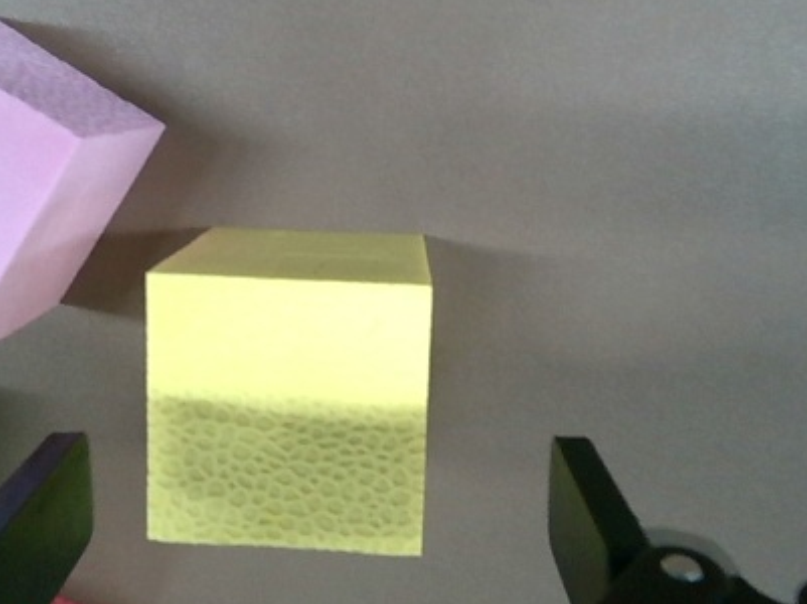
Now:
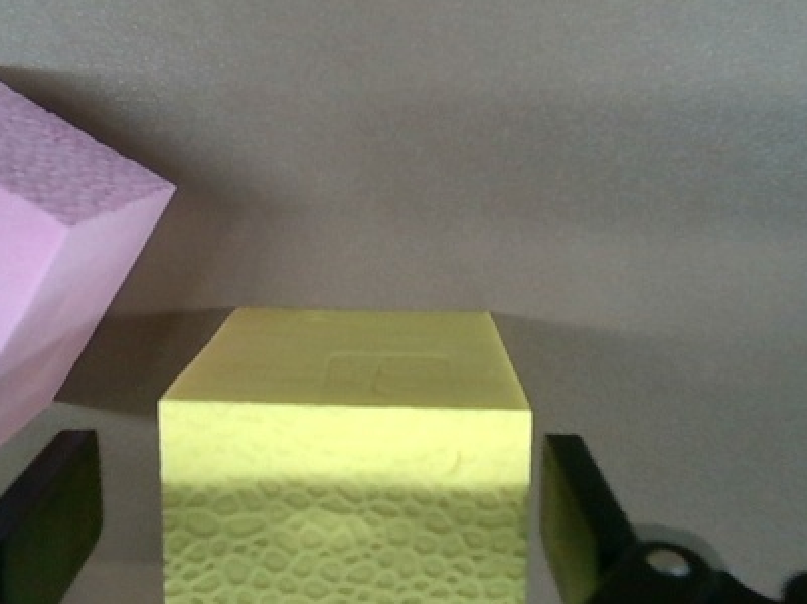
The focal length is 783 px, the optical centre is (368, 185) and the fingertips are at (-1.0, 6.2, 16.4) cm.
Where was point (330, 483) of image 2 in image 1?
[277, 345]
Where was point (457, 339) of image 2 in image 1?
[390, 248]
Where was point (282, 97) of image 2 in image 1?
[255, 52]
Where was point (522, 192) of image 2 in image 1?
[452, 136]
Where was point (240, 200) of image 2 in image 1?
[218, 137]
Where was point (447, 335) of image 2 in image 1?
[383, 246]
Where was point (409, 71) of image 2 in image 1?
[361, 33]
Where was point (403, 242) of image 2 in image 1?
[353, 176]
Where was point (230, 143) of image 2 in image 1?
[211, 90]
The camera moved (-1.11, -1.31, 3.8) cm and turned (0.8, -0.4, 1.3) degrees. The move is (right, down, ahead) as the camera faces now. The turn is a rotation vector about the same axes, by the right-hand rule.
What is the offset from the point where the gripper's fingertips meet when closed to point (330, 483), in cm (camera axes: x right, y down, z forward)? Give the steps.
Match in image 1: (277, 345)
Lens distortion: small
With the camera's turn undone = (277, 345) rotated by (-0.8, 0.4, -1.3) degrees = (286, 358)
Disparity in y = 358 − 483 = -125 px
Pixels from centre = 358 − 185 = 173 px
Depth = (focal length × move down − pixels from centre × move ahead) ÷ disparity = (783 × (-1.31) − 173 × 3.8) ÷ (-125) = (-1025.73 − 657.4) ÷ (-125) = -1683.13 ÷ (-125) = 13.5 cm
Right of the camera = (x − centre x) × depth ÷ focal length = (330 − 368) × 13.5 ÷ 783 = -0.7 cm
Down from the camera = (y − centre y) × depth ÷ focal length = (483 − 185) × 13.5 ÷ 783 = 5.1 cm
From the fingertips = (right, down, depth) − fingertips = (-0.7, 5.1, 13.5) − (-1.0, 6.2, 16.4) = (0.3, -1.1, -2.9) cm
Between the fingers? maybe
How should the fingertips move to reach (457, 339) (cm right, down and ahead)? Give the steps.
Match in image 1: (390, 248)
Lens distortion: small
With the camera's turn undone = (390, 248) rotated by (-0.8, 0.4, -1.3) degrees = (397, 258)
Disparity in y = 258 − 339 = -81 px
Pixels from centre = 258 − 185 = 73 px
Depth = (focal length × move down − pixels from centre × move ahead) ÷ disparity = (783 × (-1.31) − 73 × 3.8) ÷ (-81) = (-1025.73 − 277.4) ÷ (-81) = -1303.13 ÷ (-81) = 16.1 cm
Right of the camera = (x − centre x) × depth ÷ focal length = (457 − 368) × 16.1 ÷ 783 = 1.8 cm
Down from the camera = (y − centre y) × depth ÷ focal length = (339 − 185) × 16.1 ÷ 783 = 3.2 cm
From the fingertips = (right, down, depth) − fingertips = (1.8, 3.2, 16.1) − (-1.0, 6.2, 16.4) = (2.8, -3.0, -0.3) cm
Between the fingers? no
